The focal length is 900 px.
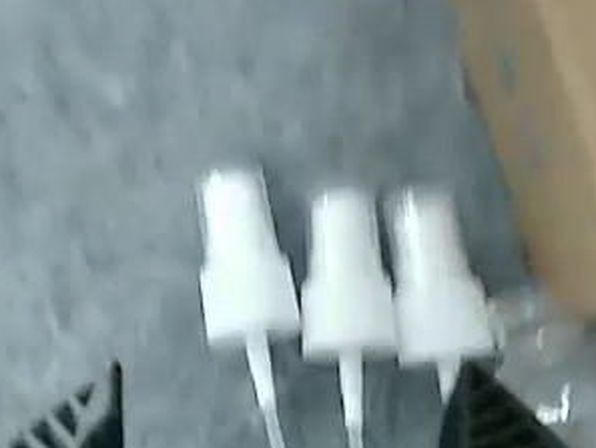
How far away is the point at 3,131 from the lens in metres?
0.219

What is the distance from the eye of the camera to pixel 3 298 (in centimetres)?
21.1

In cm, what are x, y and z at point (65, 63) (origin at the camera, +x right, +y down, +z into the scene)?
(-5.8, -4.0, 22.4)

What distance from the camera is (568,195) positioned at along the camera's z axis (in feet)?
0.614

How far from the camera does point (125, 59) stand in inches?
8.83

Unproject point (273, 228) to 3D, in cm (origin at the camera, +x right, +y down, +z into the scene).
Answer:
(-0.6, 0.1, 21.3)

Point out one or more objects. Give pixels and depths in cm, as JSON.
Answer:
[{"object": "spray tops", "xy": [348, 278], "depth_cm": 19.7}]

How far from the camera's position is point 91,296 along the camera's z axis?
212mm

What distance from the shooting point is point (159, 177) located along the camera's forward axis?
21.8cm

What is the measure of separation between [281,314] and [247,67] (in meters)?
0.063

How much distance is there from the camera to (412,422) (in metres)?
0.209

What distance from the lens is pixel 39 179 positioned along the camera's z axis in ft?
0.713

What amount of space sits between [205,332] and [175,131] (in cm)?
5.0

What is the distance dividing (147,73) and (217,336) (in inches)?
2.69

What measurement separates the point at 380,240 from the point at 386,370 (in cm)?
3.1
